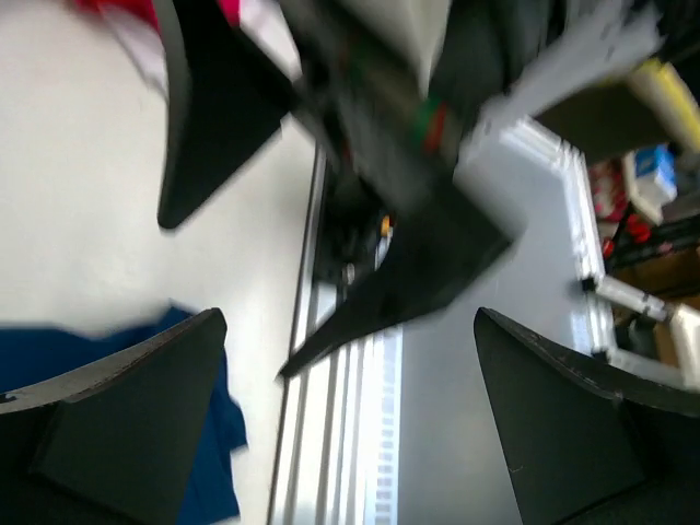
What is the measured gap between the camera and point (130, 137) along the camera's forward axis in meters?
0.381

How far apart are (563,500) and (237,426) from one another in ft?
1.004

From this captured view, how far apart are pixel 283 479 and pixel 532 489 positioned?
309 mm

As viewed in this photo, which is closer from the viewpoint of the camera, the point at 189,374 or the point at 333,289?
the point at 189,374

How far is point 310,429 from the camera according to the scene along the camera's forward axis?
0.396 m

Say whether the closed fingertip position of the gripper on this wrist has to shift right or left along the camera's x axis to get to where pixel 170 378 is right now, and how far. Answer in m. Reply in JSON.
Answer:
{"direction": "left", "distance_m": 0.041}

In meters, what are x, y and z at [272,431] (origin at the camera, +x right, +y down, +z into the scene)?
(-0.060, 0.141, 0.376)

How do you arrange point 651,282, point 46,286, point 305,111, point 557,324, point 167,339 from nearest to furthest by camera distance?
1. point 167,339
2. point 305,111
3. point 46,286
4. point 557,324
5. point 651,282

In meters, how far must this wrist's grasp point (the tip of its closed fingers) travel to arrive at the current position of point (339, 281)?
0.297

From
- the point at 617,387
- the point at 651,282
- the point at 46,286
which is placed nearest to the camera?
the point at 617,387

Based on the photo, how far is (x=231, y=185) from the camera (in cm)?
42.2

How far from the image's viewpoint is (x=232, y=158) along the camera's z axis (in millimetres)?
173

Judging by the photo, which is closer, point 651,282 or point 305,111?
point 305,111

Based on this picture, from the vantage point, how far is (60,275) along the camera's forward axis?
0.324 metres

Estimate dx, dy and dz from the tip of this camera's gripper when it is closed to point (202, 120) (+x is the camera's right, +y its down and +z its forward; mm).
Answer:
(-48, -72, 4)

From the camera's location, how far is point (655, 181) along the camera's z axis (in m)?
2.009

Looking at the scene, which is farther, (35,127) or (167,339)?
(35,127)

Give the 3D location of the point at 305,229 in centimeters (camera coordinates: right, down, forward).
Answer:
(-3.8, -4.5, 45.4)

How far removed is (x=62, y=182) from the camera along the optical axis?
13.51 inches

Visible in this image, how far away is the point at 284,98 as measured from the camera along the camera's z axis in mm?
160

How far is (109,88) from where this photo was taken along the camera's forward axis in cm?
38.5

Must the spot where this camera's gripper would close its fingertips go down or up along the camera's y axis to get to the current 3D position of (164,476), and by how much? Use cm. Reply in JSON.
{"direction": "down", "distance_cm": 3.3}

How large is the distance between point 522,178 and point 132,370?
0.779 m

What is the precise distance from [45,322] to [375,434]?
0.308m

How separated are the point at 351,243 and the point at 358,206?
4.1 cm

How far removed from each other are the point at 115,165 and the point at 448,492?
469 mm

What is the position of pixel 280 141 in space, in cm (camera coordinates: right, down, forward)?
(-6.7, -14.3, 46.8)
